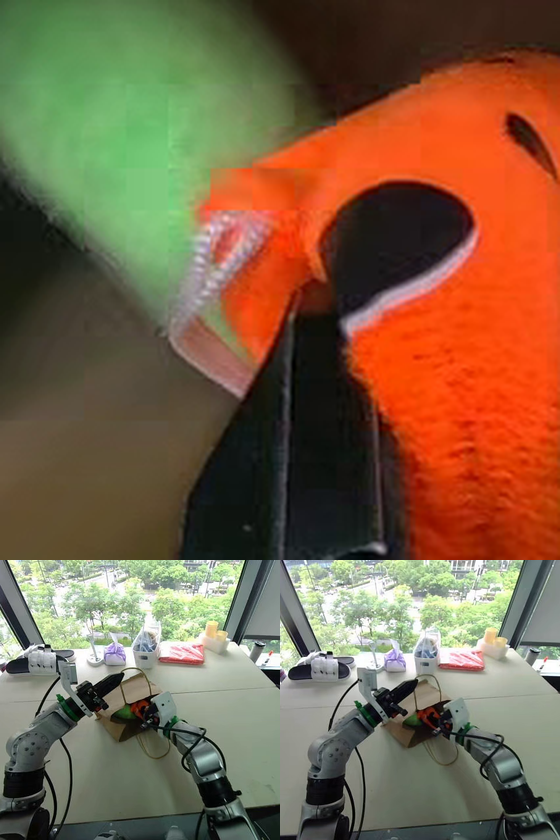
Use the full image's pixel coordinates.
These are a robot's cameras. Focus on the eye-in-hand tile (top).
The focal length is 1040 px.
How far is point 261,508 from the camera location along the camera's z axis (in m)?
0.067

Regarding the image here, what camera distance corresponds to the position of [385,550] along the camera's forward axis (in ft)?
0.206

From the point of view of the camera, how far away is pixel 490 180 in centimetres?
7.7

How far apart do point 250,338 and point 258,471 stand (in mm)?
37

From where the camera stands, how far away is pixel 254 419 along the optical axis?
7.2 cm

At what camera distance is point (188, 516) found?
0.226ft

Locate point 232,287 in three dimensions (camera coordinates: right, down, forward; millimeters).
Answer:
(-5, 1, 103)

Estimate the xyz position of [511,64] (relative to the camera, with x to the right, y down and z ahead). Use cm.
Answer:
(2.3, -2.2, 10.3)

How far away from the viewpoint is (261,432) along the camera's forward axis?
71 millimetres

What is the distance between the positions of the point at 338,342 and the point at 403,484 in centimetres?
1.2

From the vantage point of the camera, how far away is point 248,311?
10.4 cm

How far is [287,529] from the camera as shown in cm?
6.4
